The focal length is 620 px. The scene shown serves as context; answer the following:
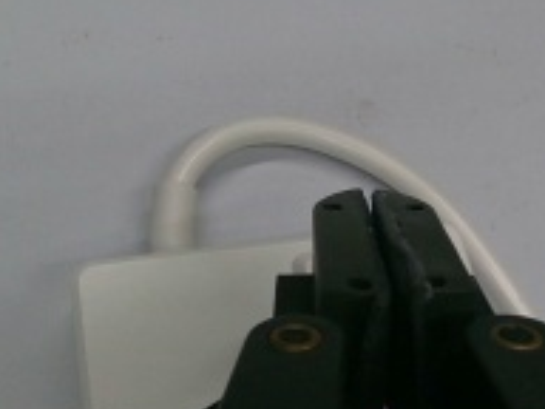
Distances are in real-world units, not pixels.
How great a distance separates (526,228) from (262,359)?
0.125 meters

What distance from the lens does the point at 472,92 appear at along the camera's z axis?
0.617ft

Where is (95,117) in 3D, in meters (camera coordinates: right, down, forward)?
(-0.044, -0.021, 0.160)

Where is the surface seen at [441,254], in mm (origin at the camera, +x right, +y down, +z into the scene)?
(25, 7, 88)

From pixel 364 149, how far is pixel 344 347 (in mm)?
99

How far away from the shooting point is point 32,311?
138 millimetres

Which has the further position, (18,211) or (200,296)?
(18,211)

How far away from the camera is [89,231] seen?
0.148 meters

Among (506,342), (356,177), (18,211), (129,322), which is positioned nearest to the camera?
(506,342)

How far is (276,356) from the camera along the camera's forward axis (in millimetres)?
69

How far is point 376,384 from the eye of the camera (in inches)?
3.10

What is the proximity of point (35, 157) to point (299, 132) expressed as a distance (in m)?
0.064

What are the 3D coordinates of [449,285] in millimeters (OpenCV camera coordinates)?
(24, 11, 80)

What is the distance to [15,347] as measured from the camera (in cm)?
13.4

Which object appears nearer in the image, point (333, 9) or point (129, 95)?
point (129, 95)

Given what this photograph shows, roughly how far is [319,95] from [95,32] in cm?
6.2

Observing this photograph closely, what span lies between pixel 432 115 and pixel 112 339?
0.114 meters

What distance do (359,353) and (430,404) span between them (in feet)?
0.037

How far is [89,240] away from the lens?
0.147 meters

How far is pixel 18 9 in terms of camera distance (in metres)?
0.167

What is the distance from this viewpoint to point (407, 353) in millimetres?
80

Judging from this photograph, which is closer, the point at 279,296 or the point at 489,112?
the point at 279,296

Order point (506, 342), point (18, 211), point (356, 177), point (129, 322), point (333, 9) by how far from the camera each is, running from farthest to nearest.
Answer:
1. point (333, 9)
2. point (356, 177)
3. point (18, 211)
4. point (129, 322)
5. point (506, 342)
